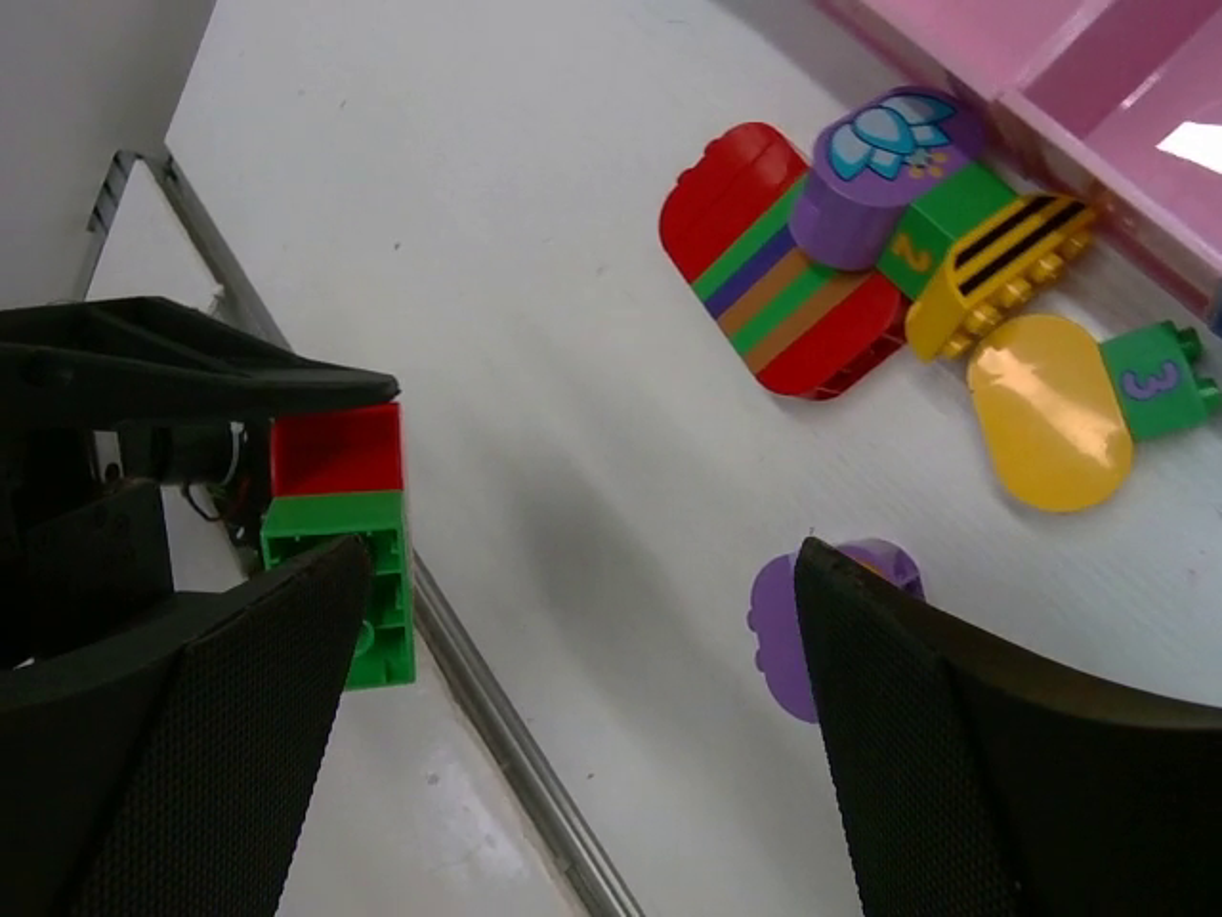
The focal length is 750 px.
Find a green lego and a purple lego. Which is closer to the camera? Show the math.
Green lego: at (1165, 400), depth: about 21.6 cm
Purple lego: at (909, 138), depth: about 24.2 cm
Compare the depths: 21.6 < 24.2
Closer: green lego
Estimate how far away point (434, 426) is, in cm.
44.3
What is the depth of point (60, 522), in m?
0.196
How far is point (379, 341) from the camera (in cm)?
47.2
